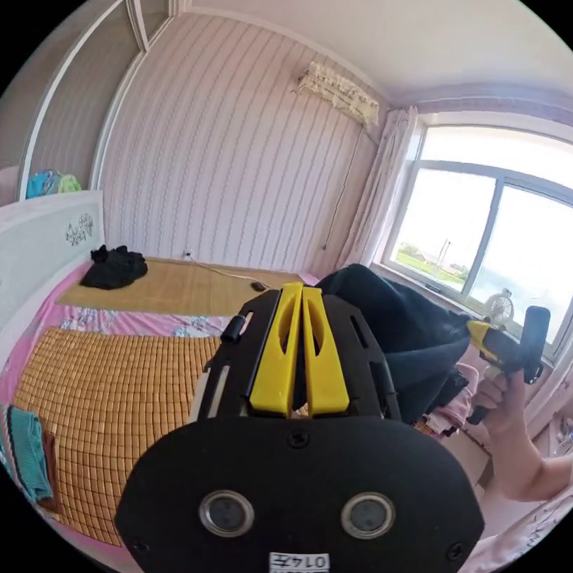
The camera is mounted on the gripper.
Q1. Which of these is closer to the viewer: the surface at (160, 312) or the surface at (330, 371)? Answer in a sentence.
A1. Comparing the surface at (160, 312) with the surface at (330, 371), the nearer to the camera is the surface at (330, 371).

Q2. Can you tell how far the surface at (366, 125) is from the camera? Answer in a sentence.
A2. From the look of it, the surface at (366, 125) is 1.71 m from the camera.

Q3. Between the surface at (478, 216) and the surface at (382, 232), what's closest to the camera? Answer in a sentence.
A3. Of the surface at (478, 216) and the surface at (382, 232), the camera is closer to the surface at (478, 216).

Q4. How much distance separates the camera from the surface at (237, 186)? Answer in a sentence.
A4. The surface at (237, 186) has a depth from the camera of 1.80 m.

